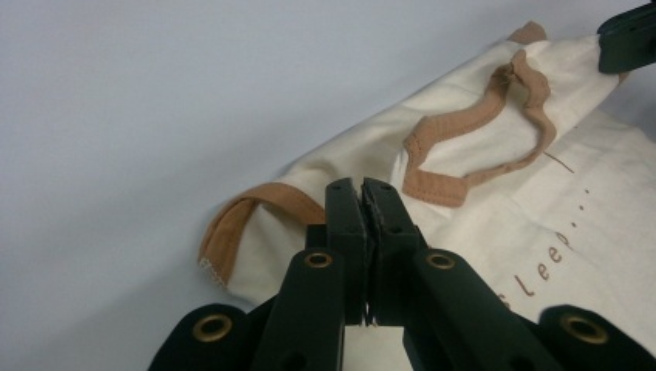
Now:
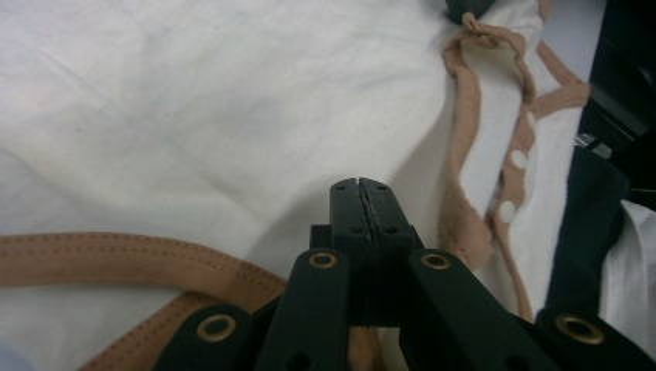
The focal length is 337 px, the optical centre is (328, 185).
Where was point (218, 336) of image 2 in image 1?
on the gripper
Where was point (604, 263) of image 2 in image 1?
out of view
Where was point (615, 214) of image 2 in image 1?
out of view
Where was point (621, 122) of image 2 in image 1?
out of view
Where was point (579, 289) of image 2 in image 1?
out of view
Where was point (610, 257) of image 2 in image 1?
out of view
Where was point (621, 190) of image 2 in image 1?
out of view
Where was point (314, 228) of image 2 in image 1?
on the gripper
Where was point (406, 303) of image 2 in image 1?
on the gripper
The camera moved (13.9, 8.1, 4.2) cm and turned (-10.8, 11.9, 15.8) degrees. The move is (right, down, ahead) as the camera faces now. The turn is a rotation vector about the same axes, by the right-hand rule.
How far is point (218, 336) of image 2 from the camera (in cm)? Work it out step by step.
Same point in image 1: it moves with the camera, so can't triangulate
Estimated depth ≈ 5.4 cm
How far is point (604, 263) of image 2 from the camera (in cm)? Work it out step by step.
Same point in image 1: out of view, so can't triangulate
Estimated depth ≈ 22.7 cm
